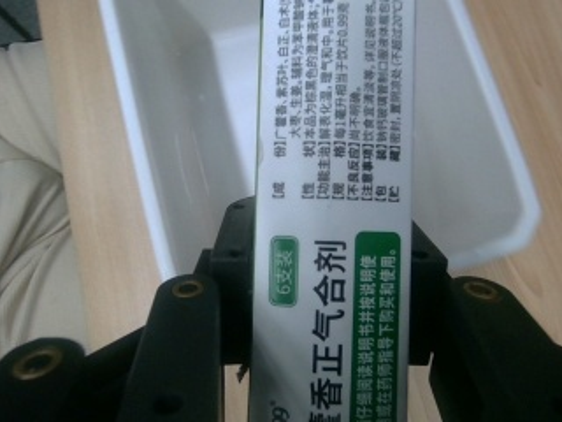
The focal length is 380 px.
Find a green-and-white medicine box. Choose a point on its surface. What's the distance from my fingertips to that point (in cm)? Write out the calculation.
Where the fingertips would meet: at (303, 232), depth: about 11.2 cm
Green-and-white medicine box: at (329, 364), depth: about 7.2 cm
Forward = object depth - fingertip depth = 7.2 - 11.2 = -4.0 cm
Right of the fingertips: about 0.2 cm
Down from the fingertips: about 2.3 cm
Total distance = sqrt(forward^2 + right^2 + down^2) = sqrt((-4.0)^2 + 0.2^2 + 2.3^2) = 4.6 cm
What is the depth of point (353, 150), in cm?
7.3
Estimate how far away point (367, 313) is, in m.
0.07
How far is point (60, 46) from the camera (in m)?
0.33
